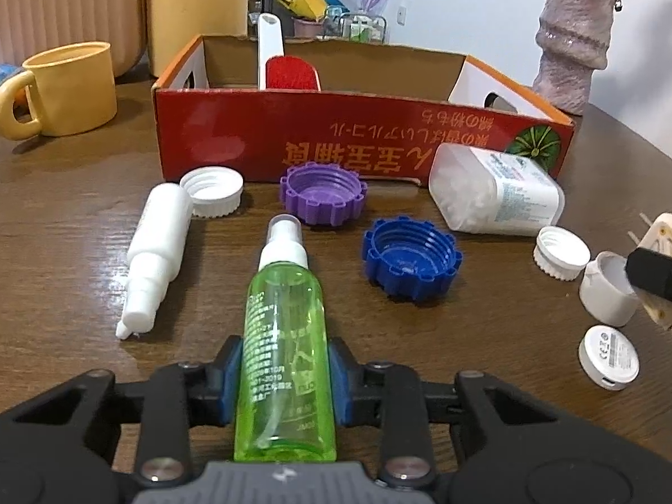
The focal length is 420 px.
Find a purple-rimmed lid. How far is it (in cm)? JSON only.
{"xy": [327, 194], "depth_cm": 26.8}
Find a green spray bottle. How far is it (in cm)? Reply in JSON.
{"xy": [283, 413], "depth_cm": 11.3}
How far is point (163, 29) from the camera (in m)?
0.48
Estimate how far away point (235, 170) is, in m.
0.29
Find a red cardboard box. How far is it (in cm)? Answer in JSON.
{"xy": [387, 106], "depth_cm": 26.4}
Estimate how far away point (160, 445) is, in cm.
6.6
